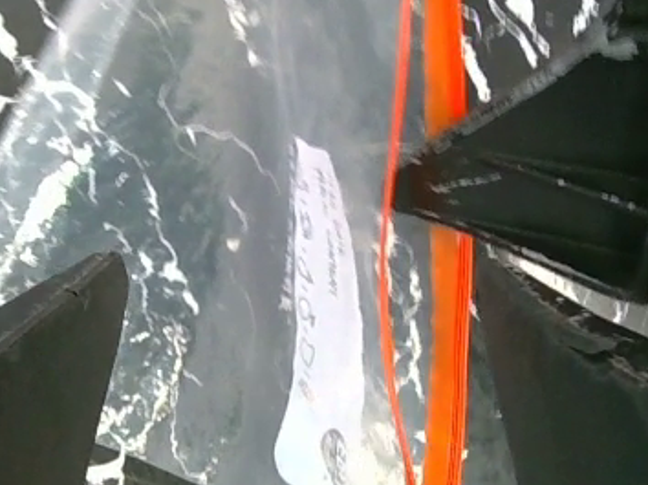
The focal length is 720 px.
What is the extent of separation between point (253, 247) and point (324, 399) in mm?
76

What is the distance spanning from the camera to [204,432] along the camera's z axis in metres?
0.32

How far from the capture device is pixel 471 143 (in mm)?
191

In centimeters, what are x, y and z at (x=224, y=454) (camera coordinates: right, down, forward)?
(-4.3, 9.1, 31.5)

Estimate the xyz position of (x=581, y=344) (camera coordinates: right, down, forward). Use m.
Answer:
(0.037, 0.015, 0.104)

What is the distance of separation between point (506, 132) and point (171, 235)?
19.1 centimetres

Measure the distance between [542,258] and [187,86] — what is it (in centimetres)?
21.8

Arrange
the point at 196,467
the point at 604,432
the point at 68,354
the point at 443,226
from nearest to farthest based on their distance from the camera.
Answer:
the point at 604,432
the point at 68,354
the point at 443,226
the point at 196,467

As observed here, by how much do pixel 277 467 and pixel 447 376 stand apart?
119 mm

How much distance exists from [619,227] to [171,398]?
20.9cm

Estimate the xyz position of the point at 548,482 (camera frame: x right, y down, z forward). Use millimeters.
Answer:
(32, 34, 104)

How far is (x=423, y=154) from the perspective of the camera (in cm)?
20.1

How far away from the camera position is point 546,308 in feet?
0.39

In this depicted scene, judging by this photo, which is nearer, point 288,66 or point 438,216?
point 438,216

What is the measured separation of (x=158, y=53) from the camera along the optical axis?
350 millimetres

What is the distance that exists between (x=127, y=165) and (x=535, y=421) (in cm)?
26.6

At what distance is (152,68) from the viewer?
34.8cm

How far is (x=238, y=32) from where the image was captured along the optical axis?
1.180ft

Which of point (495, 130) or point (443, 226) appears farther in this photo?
point (443, 226)

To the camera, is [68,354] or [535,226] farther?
[535,226]

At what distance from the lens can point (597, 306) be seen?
1.204 feet

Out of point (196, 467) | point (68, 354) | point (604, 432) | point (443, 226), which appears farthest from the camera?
point (196, 467)

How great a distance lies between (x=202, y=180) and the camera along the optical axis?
34.0cm
